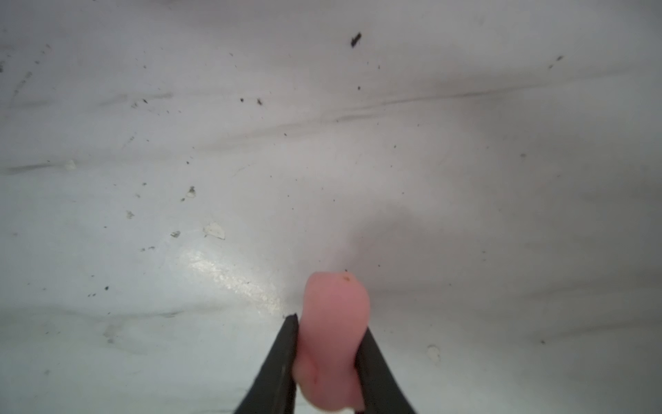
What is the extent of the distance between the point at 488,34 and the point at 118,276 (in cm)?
24.5

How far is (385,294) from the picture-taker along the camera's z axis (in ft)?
0.421

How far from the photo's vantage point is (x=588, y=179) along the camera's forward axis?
4.91 inches

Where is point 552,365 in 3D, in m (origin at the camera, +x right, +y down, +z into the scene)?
(0.124, 0.086, 0.125)

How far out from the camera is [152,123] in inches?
5.25

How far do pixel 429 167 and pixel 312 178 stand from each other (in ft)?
0.213

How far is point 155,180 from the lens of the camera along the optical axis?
13.3cm

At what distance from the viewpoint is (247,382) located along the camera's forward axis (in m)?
0.131

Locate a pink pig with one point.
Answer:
(335, 337)

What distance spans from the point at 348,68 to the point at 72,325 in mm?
212

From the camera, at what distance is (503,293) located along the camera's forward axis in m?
0.126

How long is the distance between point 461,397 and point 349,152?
0.140m

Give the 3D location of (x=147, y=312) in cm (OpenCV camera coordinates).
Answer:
(-10.1, 6.3, 13.3)

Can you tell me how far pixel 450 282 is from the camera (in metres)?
0.127

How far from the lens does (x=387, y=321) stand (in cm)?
12.8
